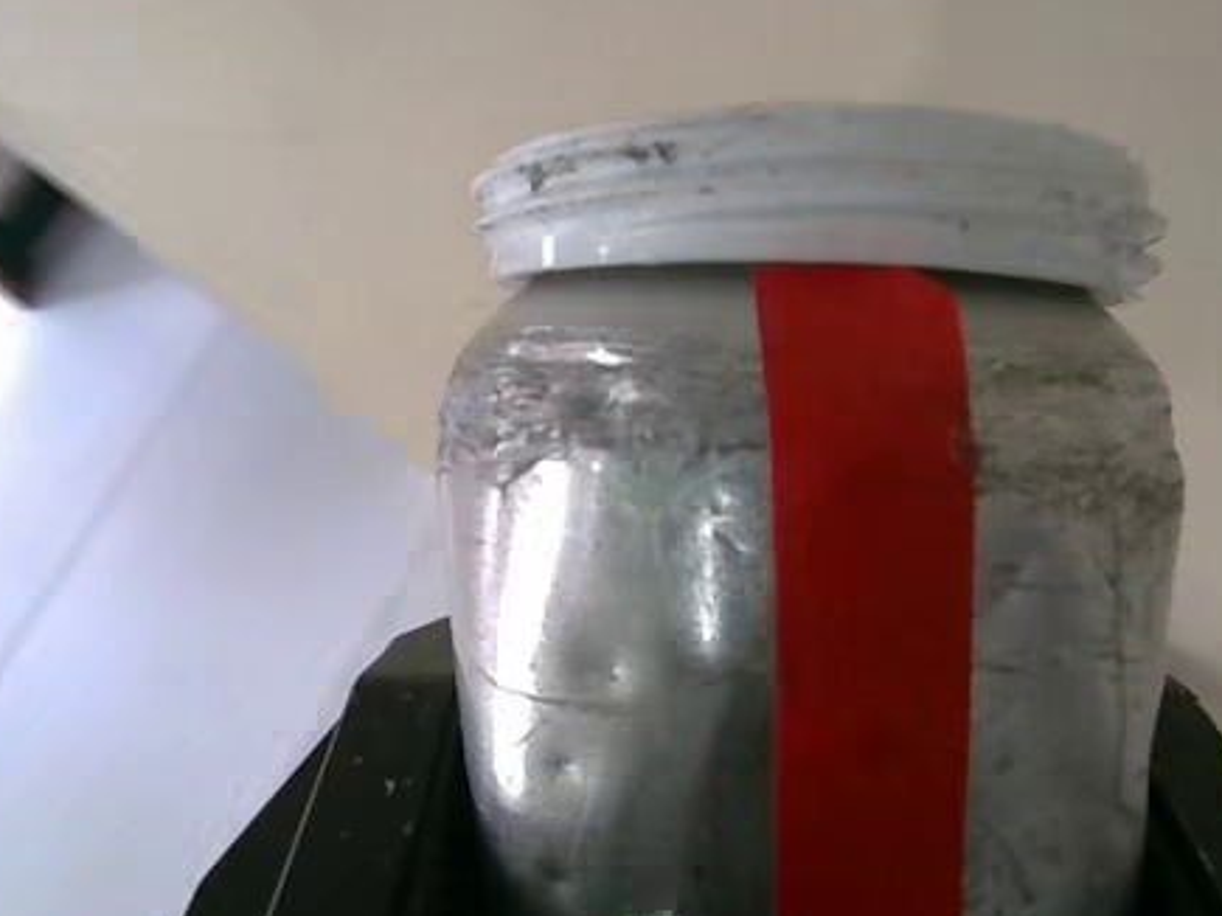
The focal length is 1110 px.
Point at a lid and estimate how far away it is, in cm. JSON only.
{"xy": [922, 186], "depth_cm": 6.0}
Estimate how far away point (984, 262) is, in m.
0.06
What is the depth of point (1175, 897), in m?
0.06
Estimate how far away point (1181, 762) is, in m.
0.07
